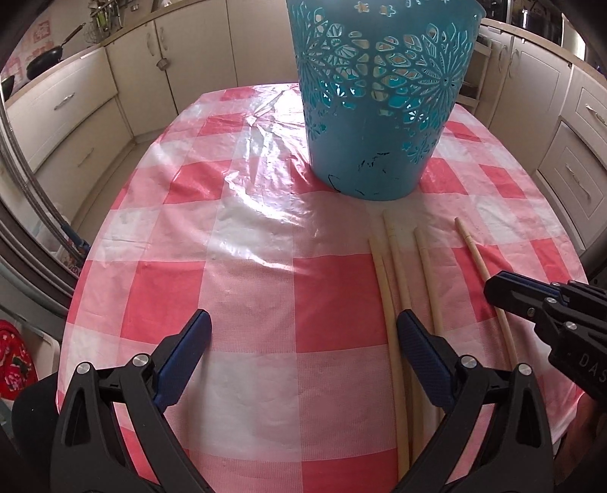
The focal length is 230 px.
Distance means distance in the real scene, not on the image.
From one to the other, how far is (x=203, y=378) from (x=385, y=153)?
163 millimetres

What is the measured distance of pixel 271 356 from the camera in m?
0.10

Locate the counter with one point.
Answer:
(68, 58)

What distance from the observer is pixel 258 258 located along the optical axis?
139 millimetres

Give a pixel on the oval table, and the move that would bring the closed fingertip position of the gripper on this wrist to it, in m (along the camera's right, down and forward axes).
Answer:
(250, 235), offset (-0.033, -0.042, 0.019)

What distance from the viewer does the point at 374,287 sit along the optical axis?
12.6cm

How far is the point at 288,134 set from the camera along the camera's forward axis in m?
0.23

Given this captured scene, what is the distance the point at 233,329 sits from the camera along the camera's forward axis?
0.11 meters

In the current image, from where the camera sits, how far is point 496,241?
14.1cm

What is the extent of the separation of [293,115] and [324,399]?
283 mm

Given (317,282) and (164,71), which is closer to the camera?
(317,282)

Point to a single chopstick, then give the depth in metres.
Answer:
(485,273), 0.123 metres

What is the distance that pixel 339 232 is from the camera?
0.15m

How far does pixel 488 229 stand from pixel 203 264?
0.22 m

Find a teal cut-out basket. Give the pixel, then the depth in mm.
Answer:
(379, 98), 99 mm

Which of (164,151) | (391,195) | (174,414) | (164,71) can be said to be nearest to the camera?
(174,414)

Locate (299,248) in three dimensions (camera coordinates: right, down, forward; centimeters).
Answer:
(-0.1, 0.1, 14.3)

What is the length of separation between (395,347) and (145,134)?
61.76 inches

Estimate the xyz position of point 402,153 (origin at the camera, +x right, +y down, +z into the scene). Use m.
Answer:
(0.063, -0.059, 0.129)

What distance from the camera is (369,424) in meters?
0.08

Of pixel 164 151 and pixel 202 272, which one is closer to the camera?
pixel 202 272
